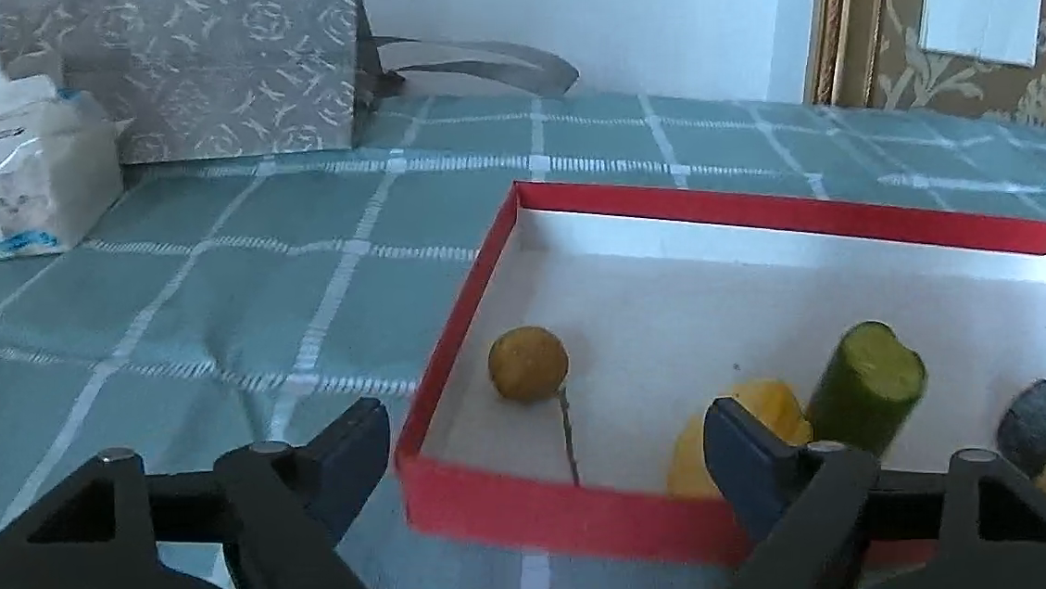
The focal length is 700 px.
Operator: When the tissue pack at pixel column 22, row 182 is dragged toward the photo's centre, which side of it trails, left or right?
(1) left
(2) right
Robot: (1)
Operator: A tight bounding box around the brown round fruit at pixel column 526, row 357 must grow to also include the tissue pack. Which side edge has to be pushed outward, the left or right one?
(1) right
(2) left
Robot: (2)
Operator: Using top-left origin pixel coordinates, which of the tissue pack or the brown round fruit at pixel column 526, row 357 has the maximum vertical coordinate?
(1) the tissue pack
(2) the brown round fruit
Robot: (2)
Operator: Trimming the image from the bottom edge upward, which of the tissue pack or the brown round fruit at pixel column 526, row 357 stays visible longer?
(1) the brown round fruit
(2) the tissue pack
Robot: (2)
